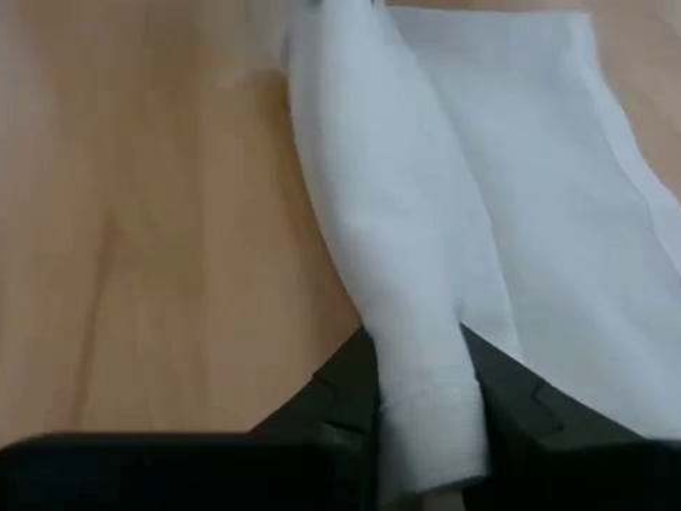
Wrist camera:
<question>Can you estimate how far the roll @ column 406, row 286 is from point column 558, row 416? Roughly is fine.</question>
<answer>50 millimetres.</answer>
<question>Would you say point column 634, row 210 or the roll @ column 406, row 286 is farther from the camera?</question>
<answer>Point column 634, row 210.</answer>
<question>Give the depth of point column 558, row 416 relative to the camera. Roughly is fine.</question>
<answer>61 millimetres.</answer>
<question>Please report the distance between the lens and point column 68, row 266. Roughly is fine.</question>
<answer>116 millimetres.</answer>
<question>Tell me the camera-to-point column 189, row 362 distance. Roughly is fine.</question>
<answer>103 millimetres.</answer>
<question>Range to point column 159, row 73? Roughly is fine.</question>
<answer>170 millimetres.</answer>
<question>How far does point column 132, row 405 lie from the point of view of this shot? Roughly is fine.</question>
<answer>97 millimetres.</answer>
